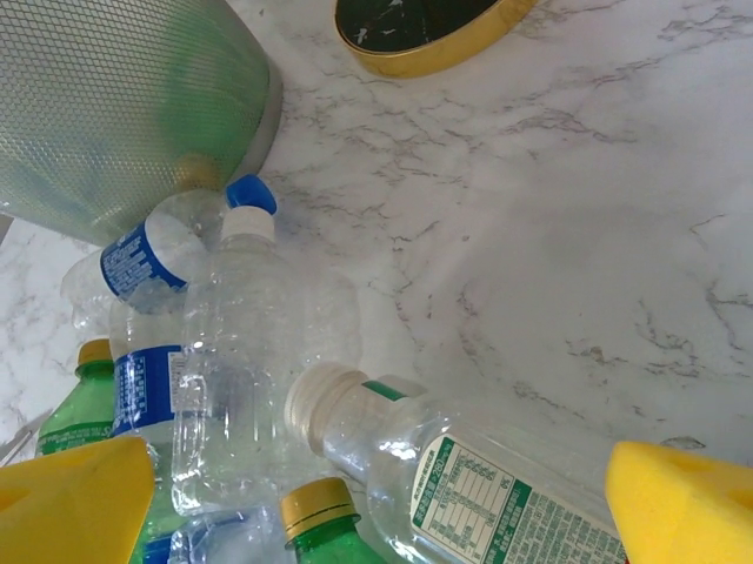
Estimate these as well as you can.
Is the green-labelled bottle located at column 320, row 517 the wrong answer to 'which is more to the right in this image, the green-labelled bottle located at column 320, row 517 or the labelled bottle located at column 459, row 494?'
Answer: yes
With x increasing toward the image's left edge, which of the labelled bottle located at column 459, row 494 or the green-labelled bottle located at column 320, row 517 has the smaller x?
Answer: the labelled bottle
